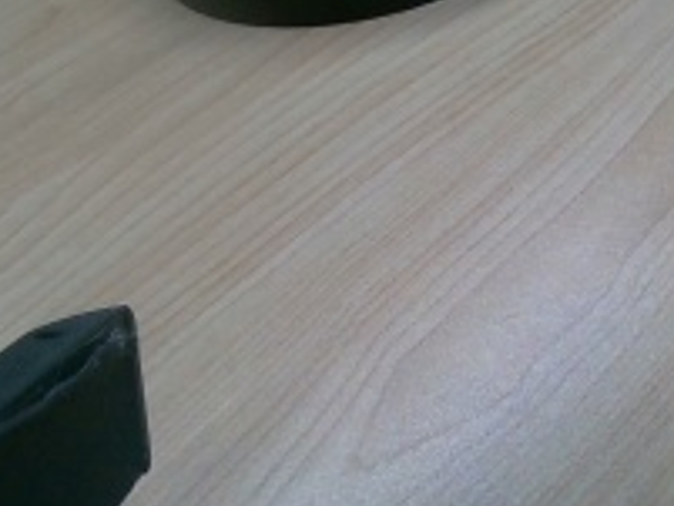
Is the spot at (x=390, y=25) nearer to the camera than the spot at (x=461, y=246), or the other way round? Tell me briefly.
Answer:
The closer one is the spot at (x=461, y=246).
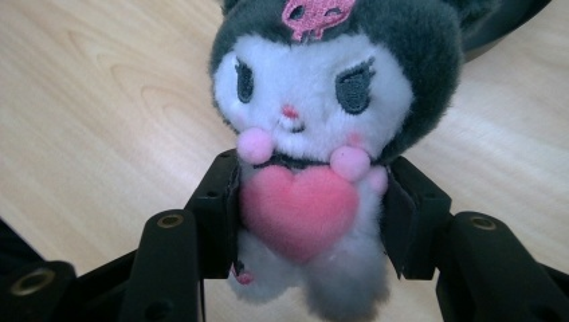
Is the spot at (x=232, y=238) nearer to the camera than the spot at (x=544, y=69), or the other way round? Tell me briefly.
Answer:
The closer one is the spot at (x=232, y=238).
